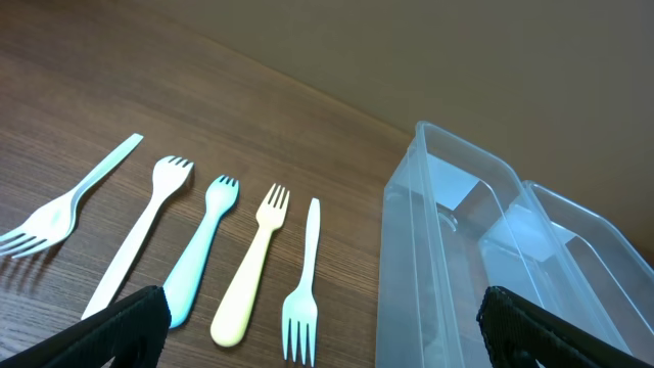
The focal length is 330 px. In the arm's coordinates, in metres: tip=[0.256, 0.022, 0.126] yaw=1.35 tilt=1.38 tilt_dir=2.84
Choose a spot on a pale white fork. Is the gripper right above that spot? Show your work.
Pale white fork: at (46, 229)
Spot straight below the gripper: below the picture
Error right in the picture ≈ -0.139 m
Error up in the picture ≈ 0.096 m
Picture right, in the arm's axes = (cos(yaw), sin(yaw)) = (cos(1.35), sin(1.35)) = (0.219, 0.976)
Picture up, in the arm's axes = (-sin(yaw), cos(yaw)) = (-0.976, 0.219)
Move = error right × picture right + error up × picture up = -0.139 × (0.219, 0.976) + 0.096 × (-0.976, 0.219) = (-0.124, -0.115) m
Target = tip + move = (0.256, 0.022) + (-0.124, -0.115) = (0.132, -0.093) m
Length of the move = √((-0.124)² + (-0.115)²) = 0.169 m
Lined up (within 0.02 m)? 0.169 ≥ 0.02, so no
